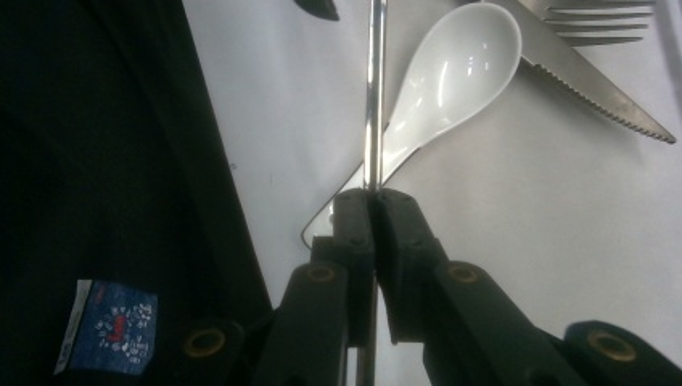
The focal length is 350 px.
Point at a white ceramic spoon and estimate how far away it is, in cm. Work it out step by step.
Pixel: (467, 55)
Edge pixels: (412, 63), (467, 118)
Size in pixels = sqrt((467 - 412)^2 + (118 - 63)^2) = 78 px
True size ≈ 3.5 cm
Depth = focal length * true size / size in pixels = 350 * 3.5 / 78 = 15.7 cm
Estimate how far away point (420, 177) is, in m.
0.172
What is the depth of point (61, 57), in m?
0.184
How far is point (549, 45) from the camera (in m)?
0.158
